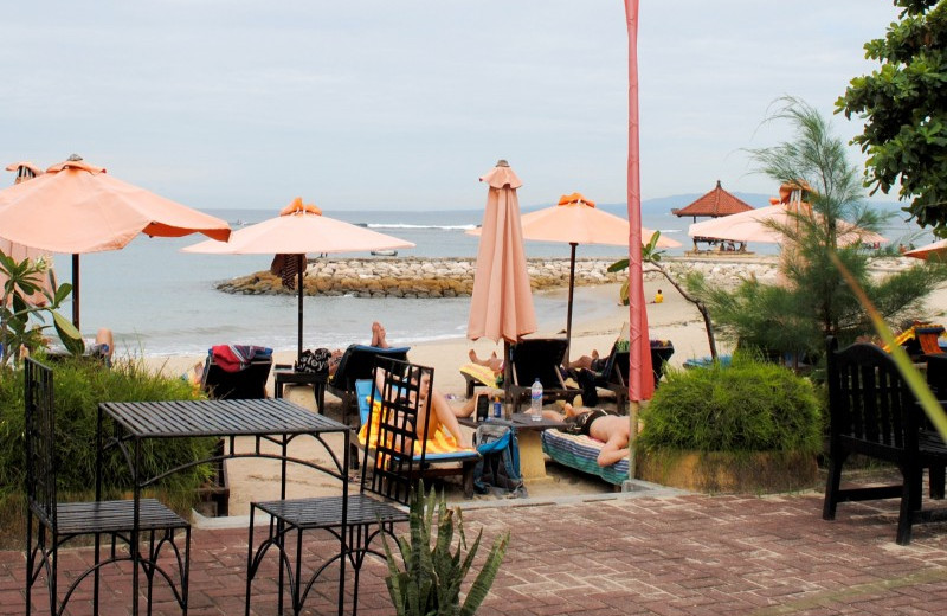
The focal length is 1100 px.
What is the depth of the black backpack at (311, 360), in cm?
1064.8
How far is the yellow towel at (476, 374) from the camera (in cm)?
1181.2
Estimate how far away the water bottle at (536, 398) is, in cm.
832.8
